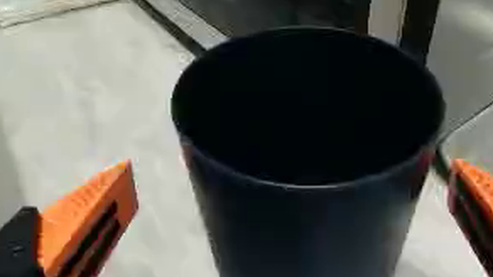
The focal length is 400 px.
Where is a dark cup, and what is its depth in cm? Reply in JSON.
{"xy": [309, 124], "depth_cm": 19.1}
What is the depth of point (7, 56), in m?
0.518
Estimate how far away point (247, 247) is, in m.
0.126
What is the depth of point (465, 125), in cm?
33.1
